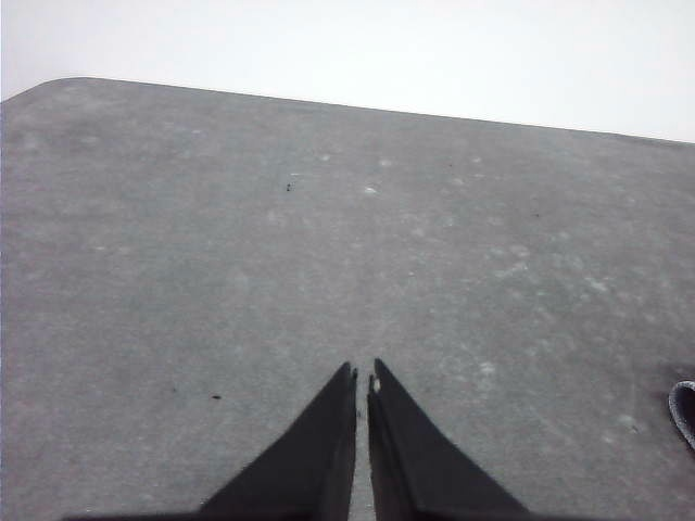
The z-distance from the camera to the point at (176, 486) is 0.212 m.
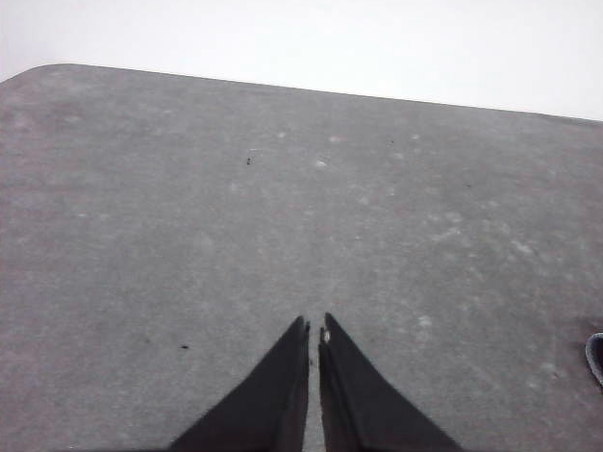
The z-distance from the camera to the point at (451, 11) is 0.630 m.
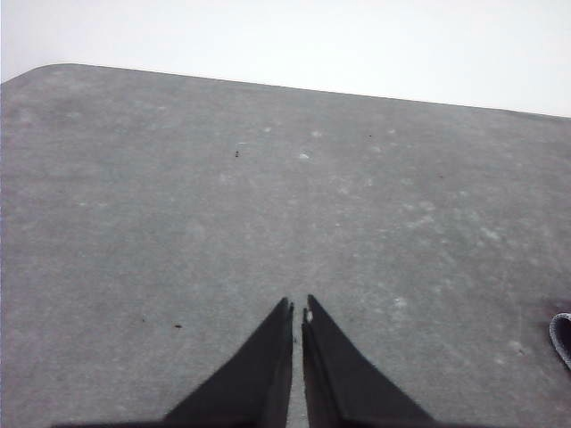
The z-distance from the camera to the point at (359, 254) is 0.335 m.
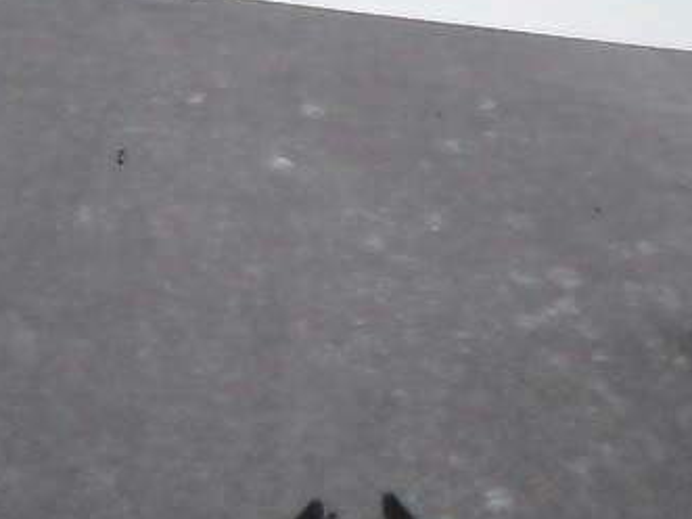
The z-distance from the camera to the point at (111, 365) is 0.325 m.
